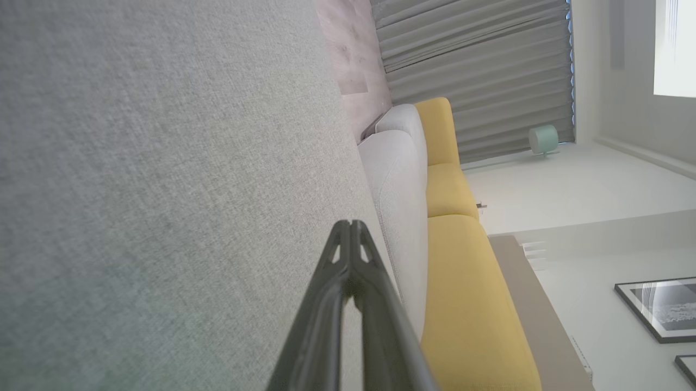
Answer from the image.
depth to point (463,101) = 127 inches
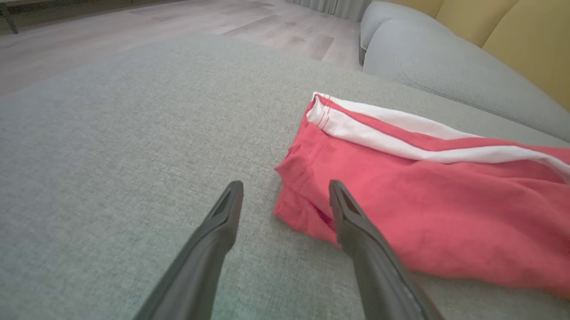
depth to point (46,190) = 5 inches
